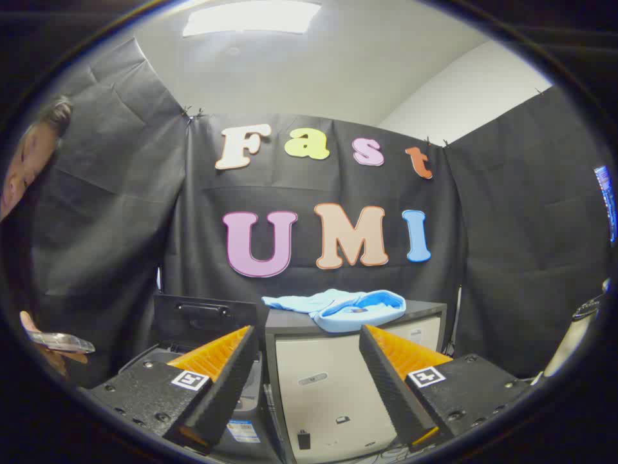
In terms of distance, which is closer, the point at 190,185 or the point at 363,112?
the point at 190,185

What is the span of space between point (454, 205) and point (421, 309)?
3.310 ft

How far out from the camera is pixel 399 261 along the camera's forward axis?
85.9 cm

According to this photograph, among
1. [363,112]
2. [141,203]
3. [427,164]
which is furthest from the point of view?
[363,112]

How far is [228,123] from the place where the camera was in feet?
2.977

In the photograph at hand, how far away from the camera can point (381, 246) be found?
85.1 centimetres

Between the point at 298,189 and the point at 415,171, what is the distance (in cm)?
70.4

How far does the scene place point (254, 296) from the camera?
73.9 centimetres

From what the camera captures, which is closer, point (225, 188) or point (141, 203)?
point (141, 203)

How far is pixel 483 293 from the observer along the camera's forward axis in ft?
2.613

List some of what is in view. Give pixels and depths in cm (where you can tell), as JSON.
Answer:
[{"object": "washing machine", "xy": [247, 413]}, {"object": "white cabinet", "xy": [334, 385], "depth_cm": 27.7}, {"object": "light blue garment", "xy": [340, 309], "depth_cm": 35.7}]

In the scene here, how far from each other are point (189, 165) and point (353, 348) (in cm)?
97.7

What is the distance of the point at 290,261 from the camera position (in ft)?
2.553

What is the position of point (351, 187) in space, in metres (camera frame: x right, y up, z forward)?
(0.185, 0.225, 0.902)

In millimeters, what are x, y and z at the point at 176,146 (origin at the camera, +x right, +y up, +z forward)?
(-617, 462, 760)

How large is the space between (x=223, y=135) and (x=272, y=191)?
46.1 cm

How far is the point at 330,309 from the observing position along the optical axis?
33.6cm

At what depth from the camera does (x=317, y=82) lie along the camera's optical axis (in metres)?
1.678
